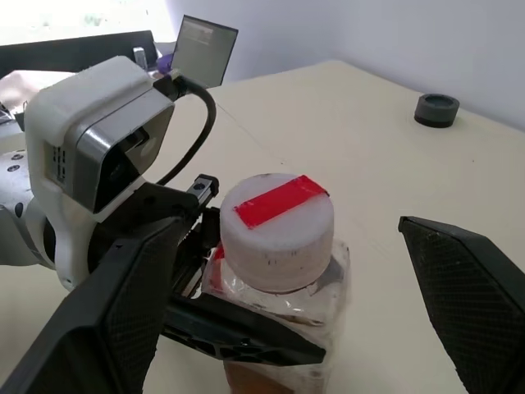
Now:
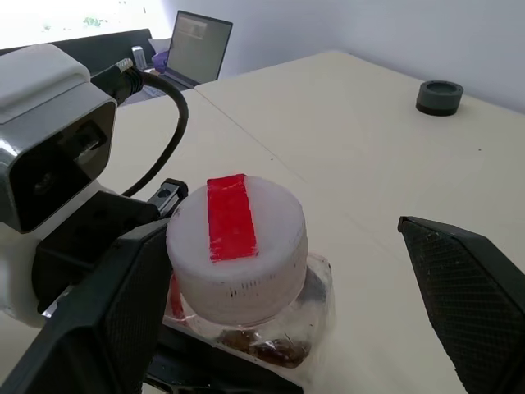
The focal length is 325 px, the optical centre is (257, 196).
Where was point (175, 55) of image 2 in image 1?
[179, 58]
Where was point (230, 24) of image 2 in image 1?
[236, 31]
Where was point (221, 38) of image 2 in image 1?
[227, 44]
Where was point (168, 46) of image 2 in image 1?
[172, 49]
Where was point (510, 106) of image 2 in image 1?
[503, 120]
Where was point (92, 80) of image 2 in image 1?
[154, 87]
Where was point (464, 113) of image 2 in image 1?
[461, 126]
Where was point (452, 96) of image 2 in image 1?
[449, 109]
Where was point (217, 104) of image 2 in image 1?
[224, 109]
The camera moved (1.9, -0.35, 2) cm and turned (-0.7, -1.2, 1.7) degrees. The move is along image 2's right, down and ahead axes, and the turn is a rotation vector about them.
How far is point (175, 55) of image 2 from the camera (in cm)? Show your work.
Match in image 1: (179, 58)
Lens distortion: small
With the camera's turn undone = (179, 58) rotated by (0.7, 1.2, -1.7) degrees = (182, 56)
Disparity in x = 182 − 175 = 7 px, too small to triangulate
Depth ≈ 101.7 cm
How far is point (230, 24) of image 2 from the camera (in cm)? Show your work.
Match in image 1: (236, 31)
Lens distortion: small
With the camera's turn undone = (236, 31) rotated by (0.7, 1.2, -1.7) degrees = (238, 27)
Disparity in x = 238 − 230 = 8 px, too small to triangulate
Depth ≈ 89.1 cm
